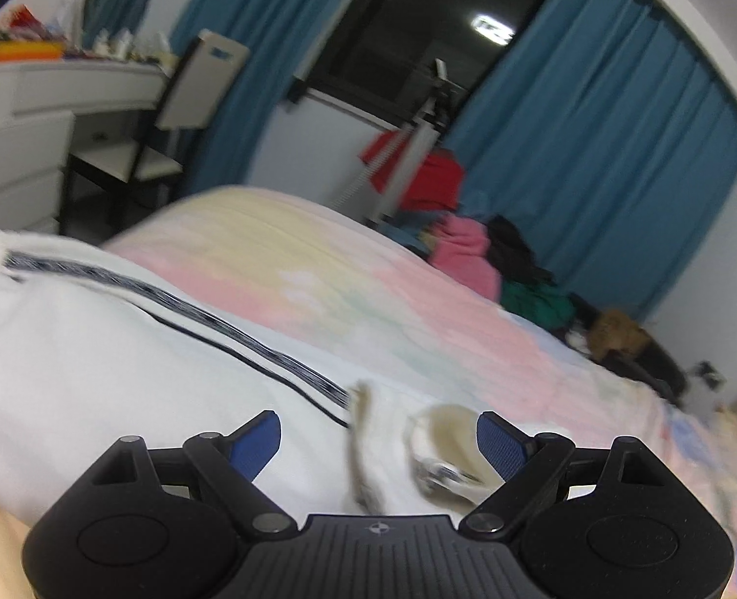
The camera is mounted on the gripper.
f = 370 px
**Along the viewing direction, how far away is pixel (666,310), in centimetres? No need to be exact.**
approx. 174 centimetres

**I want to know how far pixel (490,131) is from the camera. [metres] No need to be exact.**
approx. 1.52 metres

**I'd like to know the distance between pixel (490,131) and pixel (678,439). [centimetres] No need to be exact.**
approx. 147 centimetres

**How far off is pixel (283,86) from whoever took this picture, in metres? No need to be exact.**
approx. 1.45 metres

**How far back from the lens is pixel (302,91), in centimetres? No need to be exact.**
approx. 154 centimetres

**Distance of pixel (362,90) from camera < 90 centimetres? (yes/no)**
no

